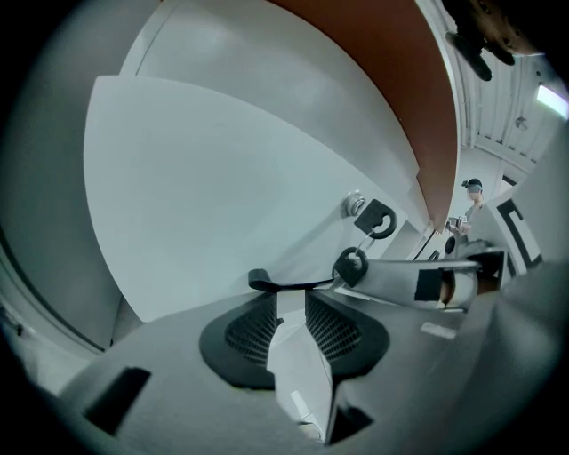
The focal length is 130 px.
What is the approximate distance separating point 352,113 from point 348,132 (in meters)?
0.015

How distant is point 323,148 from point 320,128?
0.014m

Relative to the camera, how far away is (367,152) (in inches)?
3.91

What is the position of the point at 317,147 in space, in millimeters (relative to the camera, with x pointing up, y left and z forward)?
(55, -19, 82)

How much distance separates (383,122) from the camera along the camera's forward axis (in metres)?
0.086

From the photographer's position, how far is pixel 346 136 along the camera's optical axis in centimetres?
8.5

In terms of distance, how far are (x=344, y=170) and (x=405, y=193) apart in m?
0.146

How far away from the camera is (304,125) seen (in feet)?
0.233

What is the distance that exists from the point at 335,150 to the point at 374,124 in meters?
0.047

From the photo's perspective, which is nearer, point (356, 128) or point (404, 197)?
point (356, 128)

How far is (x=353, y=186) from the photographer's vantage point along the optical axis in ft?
0.396

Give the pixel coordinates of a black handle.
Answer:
(266, 281)

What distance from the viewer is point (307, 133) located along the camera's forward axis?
74mm

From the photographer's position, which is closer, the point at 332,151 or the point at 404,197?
the point at 332,151

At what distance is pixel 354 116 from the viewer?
0.077m

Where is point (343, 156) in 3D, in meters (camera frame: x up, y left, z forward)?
(0.059, -0.045, 0.099)

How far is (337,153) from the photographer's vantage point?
9.4 cm
